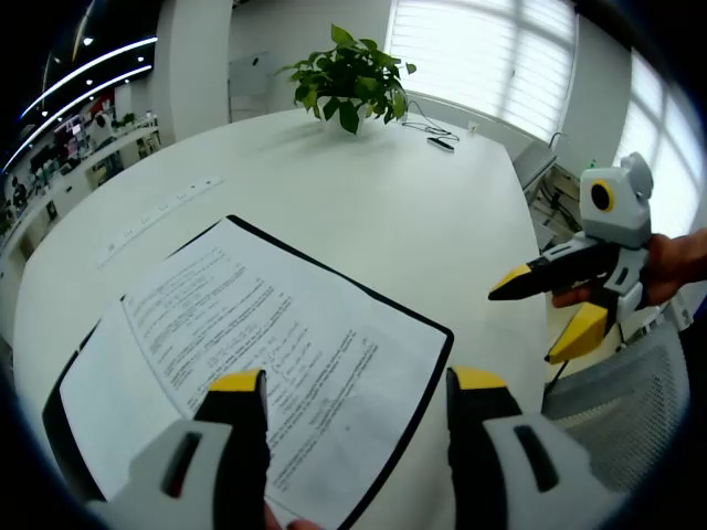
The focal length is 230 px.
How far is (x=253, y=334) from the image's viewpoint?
171 mm

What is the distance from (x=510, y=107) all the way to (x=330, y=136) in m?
1.93

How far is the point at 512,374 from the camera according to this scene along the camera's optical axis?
0.554 ft

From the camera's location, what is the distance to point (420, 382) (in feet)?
0.51

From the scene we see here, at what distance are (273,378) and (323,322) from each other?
61mm

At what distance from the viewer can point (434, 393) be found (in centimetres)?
15.9

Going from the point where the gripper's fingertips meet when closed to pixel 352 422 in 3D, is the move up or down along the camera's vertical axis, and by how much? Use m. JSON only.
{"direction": "down", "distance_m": 0.047}

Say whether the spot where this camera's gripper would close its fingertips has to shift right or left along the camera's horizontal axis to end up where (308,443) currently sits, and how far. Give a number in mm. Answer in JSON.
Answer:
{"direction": "left", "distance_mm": 35}

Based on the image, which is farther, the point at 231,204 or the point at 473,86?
the point at 473,86

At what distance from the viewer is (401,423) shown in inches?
5.16

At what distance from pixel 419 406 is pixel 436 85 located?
238.4 cm

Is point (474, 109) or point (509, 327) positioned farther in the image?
point (474, 109)

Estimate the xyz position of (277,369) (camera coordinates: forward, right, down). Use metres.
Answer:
(0.153, -0.058, 0.077)

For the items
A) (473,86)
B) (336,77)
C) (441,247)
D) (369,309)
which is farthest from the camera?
(473,86)

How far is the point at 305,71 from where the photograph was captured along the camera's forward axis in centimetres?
51.8

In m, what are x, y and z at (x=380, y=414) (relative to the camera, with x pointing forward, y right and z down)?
(0.136, 0.017, 0.103)

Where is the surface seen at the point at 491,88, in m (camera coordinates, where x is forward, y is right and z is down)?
(1.357, 1.202, -1.572)

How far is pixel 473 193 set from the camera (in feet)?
1.46

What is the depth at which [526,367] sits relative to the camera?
0.570ft

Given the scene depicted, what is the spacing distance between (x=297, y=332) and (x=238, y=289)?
76mm

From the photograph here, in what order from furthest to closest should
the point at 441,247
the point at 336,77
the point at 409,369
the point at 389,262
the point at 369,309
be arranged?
the point at 336,77
the point at 441,247
the point at 389,262
the point at 369,309
the point at 409,369

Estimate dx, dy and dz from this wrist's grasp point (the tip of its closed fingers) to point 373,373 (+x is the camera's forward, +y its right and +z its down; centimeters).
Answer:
(4.3, 1.0, 2.2)

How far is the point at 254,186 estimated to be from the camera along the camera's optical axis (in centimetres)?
36.3

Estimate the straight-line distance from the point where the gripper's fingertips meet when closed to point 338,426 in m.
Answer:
0.05

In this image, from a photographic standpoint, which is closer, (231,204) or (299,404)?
(299,404)

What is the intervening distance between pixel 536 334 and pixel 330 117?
695mm

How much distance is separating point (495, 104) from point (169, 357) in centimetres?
245.2
